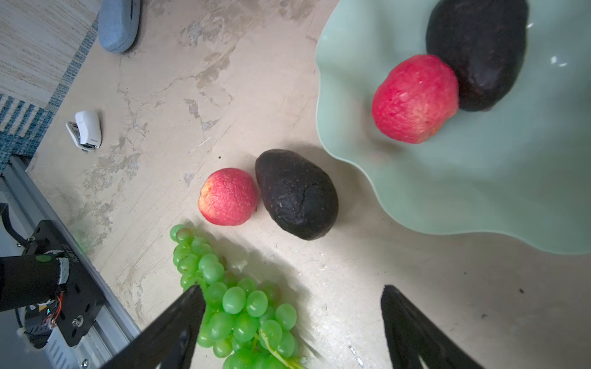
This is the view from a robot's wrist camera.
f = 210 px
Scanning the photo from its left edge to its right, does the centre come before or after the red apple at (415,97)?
before
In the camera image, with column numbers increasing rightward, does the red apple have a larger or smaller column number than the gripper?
larger
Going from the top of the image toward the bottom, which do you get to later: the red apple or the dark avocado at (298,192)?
the dark avocado
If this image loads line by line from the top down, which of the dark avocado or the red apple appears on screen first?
the red apple
